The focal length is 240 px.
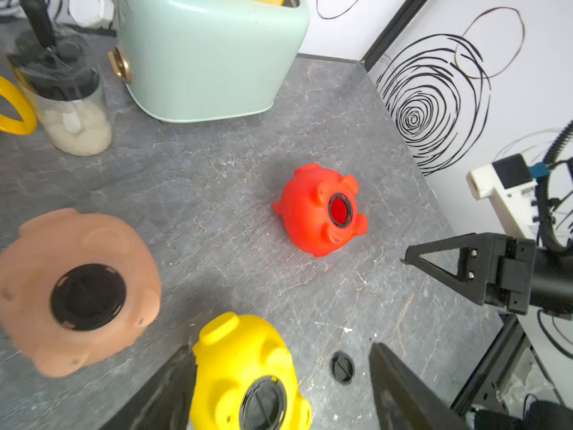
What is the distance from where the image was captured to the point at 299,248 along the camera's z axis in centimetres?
34.7

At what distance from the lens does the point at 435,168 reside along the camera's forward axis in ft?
2.14

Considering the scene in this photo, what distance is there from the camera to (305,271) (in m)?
0.37

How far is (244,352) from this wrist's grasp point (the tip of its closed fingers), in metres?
0.13

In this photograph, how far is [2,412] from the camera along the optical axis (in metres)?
0.19

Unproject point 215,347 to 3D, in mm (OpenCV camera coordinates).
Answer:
(-62, 107, 204)

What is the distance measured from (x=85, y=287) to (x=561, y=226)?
764 mm

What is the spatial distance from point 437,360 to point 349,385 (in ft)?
0.64

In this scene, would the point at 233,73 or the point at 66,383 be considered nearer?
the point at 66,383

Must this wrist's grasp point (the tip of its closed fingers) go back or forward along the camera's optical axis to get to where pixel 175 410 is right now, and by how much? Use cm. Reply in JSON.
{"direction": "back", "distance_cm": 1.7}

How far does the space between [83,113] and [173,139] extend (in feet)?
0.38

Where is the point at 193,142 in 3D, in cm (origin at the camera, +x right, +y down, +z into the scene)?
(-14.1, -10.2, 36.0)

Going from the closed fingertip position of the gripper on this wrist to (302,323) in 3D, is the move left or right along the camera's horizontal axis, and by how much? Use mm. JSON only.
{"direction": "right", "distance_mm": 23}

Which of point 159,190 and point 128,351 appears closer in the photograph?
point 128,351

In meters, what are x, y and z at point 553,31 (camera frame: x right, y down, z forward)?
(0.481, -0.310, 0.448)

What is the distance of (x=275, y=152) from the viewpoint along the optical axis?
426 mm

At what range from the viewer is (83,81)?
215 mm

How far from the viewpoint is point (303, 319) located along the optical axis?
1.118ft

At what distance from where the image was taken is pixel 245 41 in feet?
0.92

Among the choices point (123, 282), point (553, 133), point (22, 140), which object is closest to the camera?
point (123, 282)

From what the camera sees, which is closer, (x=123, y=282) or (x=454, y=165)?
(x=123, y=282)

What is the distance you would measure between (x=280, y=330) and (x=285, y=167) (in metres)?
0.24

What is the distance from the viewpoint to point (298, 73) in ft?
1.77

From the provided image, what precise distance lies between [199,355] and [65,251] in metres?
0.13

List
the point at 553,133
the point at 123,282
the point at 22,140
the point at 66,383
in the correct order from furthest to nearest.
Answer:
the point at 553,133 > the point at 22,140 > the point at 66,383 > the point at 123,282

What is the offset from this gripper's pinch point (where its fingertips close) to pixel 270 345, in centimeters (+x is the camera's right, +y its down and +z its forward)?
(-1.2, 5.7, 11.6)

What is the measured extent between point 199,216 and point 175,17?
203mm
